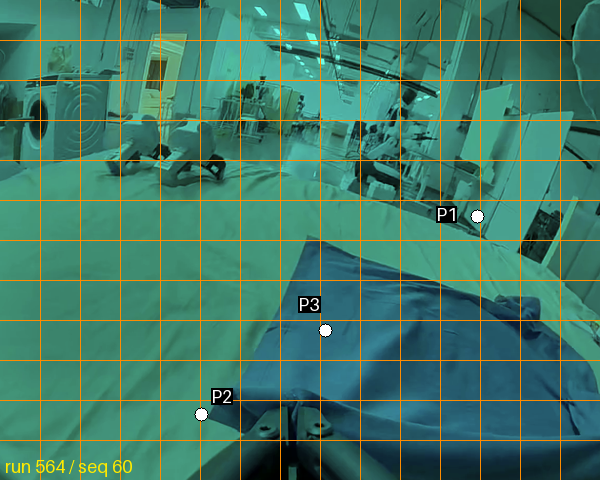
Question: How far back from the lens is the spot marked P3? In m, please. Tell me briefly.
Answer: Its depth is about 0.34 meters.

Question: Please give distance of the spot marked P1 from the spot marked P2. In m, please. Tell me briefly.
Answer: About 4.34 meters, straight-line.

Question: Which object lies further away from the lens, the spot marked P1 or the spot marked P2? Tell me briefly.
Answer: The spot marked P1 lies farther out.

